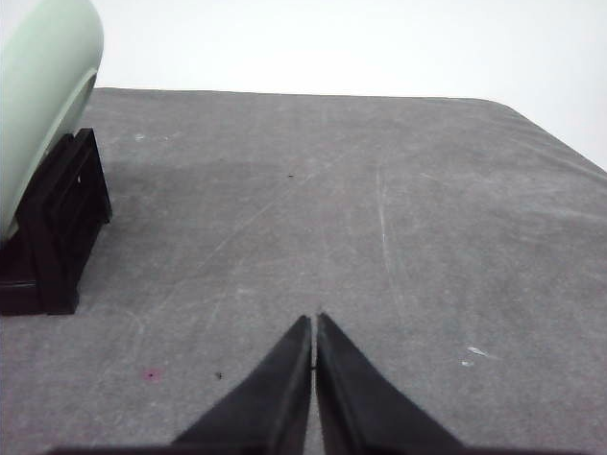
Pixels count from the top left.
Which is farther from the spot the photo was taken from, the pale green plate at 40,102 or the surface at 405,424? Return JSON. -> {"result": "pale green plate at 40,102"}
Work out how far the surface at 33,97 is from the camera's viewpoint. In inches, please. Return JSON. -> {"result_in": 8.1}
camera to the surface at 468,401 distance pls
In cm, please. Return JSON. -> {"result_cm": 24.1}
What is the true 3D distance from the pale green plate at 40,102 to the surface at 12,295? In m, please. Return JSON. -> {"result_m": 0.127}
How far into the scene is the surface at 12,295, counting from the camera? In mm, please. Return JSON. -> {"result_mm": 268}
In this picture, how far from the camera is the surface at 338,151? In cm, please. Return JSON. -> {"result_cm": 52.1}
